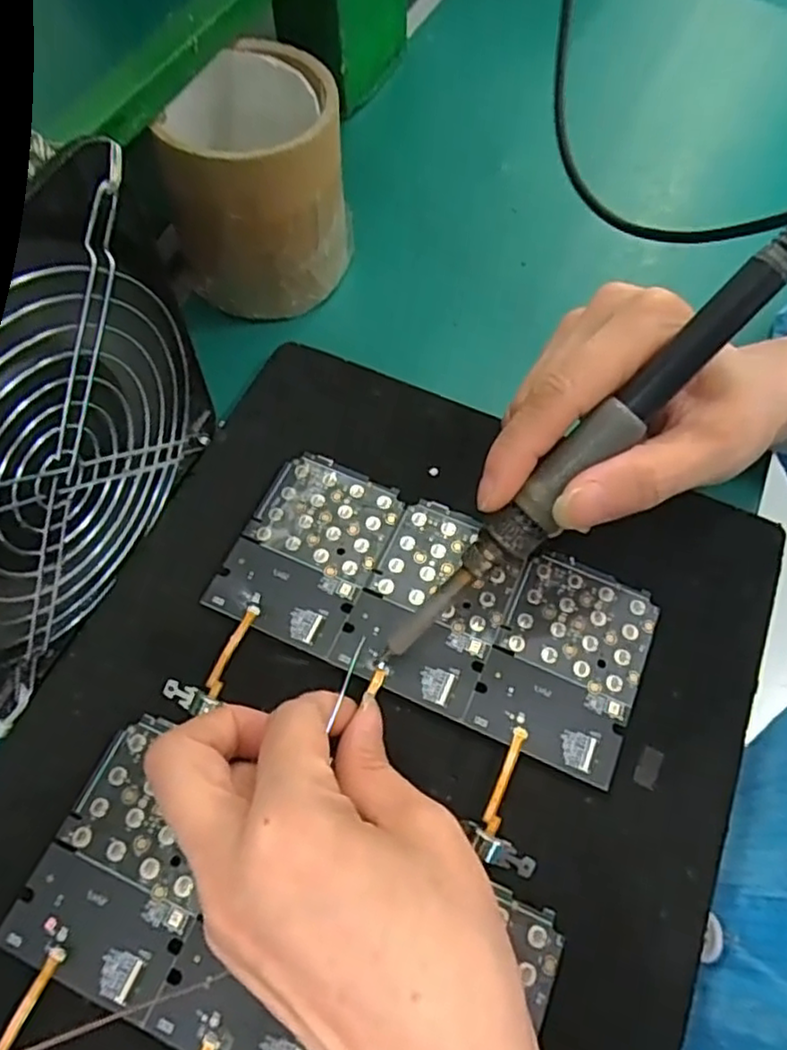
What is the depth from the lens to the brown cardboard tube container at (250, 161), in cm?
32.3
